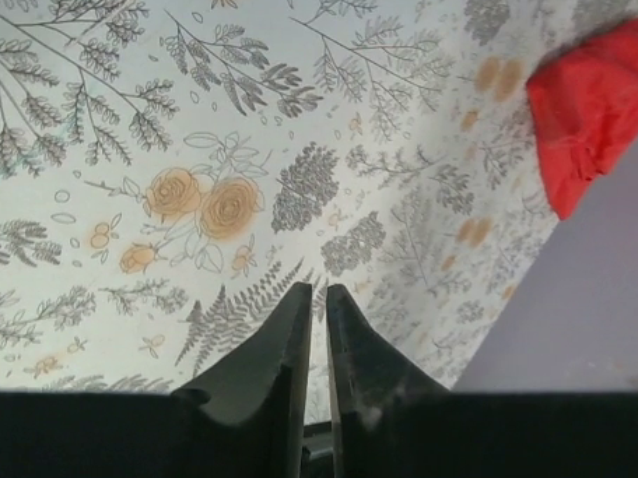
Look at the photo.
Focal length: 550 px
Depth-wise, of the spot at pixel x=225, y=73 and the spot at pixel x=486, y=63, the nearer is the spot at pixel x=225, y=73.
Depth-wise, of the spot at pixel x=558, y=64 and the spot at pixel x=494, y=262, the nearer is the spot at pixel x=558, y=64.
Depth-wise, of the spot at pixel x=444, y=139 and the spot at pixel x=318, y=189, the nearer is the spot at pixel x=318, y=189.
Seen from the camera, the spot at pixel x=462, y=273 lies at a depth of 61.4 cm.
The spot at pixel x=558, y=64 and the spot at pixel x=462, y=273 are 24.2 cm apart.
Straight-line distance, the spot at pixel x=444, y=139 to the spot at pixel x=318, y=189: 13.7 cm.
